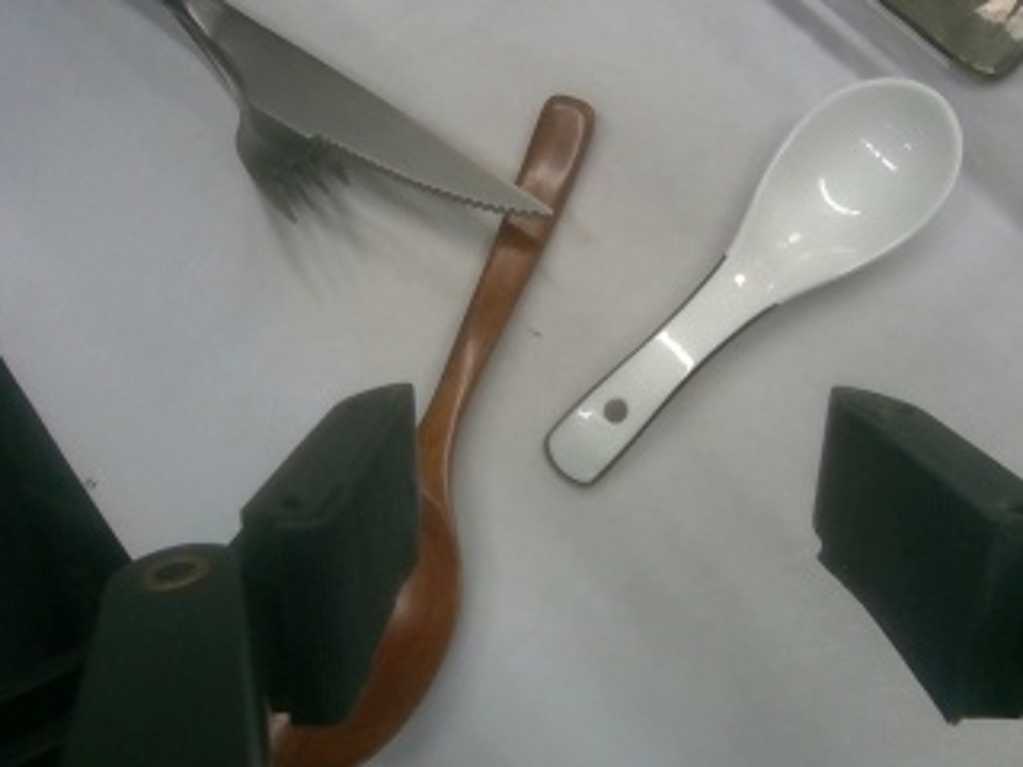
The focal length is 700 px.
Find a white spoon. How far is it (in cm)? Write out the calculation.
Pixel: (864, 167)
Endpoints: (562, 472), (937, 97)
Span in the image = sqrt((937 - 562)**2 + (472 - 97)**2) = 530 px
True span ~ 13.7 cm
Depth = focal length * true span / span in the image = 700 * 13.7 / 530 = 18.1 cm
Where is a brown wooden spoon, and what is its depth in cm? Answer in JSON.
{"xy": [413, 647], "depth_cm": 15.3}
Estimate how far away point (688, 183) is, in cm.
19.8
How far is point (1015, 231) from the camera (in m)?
0.192
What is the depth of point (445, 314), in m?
0.189
